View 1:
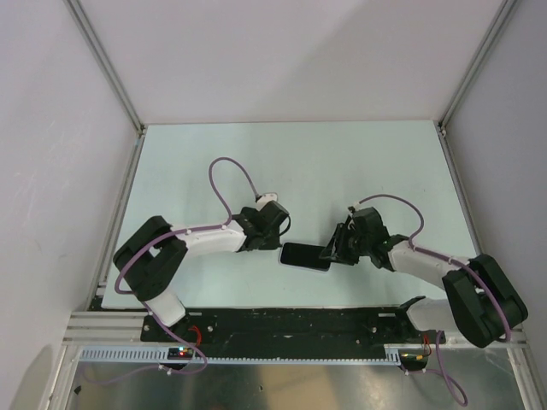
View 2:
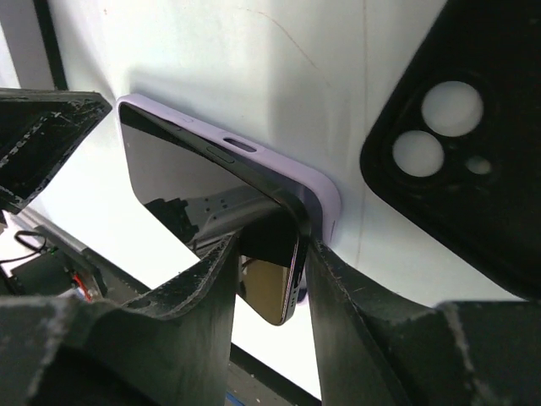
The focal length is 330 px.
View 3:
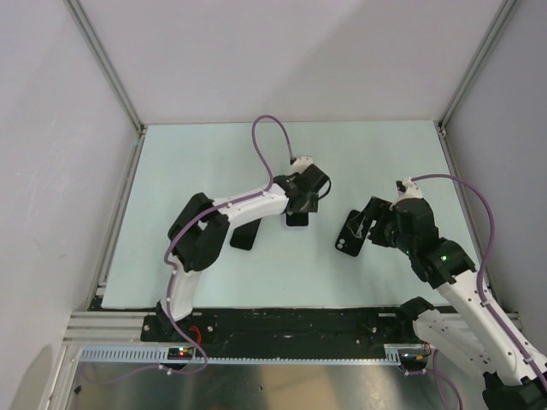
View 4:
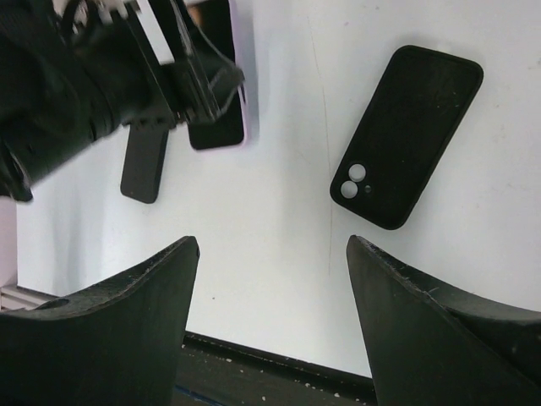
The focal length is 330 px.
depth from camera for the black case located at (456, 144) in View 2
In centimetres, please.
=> 10.0 centimetres.
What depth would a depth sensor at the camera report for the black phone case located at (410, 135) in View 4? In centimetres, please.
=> 28.5 centimetres.
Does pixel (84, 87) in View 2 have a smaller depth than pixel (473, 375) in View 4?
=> No.
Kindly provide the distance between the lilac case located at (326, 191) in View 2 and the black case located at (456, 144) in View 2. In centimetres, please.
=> 5.1 centimetres.
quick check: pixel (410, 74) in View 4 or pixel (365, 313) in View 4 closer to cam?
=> Pixel (365, 313) in View 4.
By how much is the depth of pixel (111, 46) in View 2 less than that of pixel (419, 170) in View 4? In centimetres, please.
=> 7.7 centimetres.
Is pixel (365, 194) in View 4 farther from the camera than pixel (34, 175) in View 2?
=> Yes.
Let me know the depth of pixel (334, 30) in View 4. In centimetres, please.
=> 32.8 centimetres.
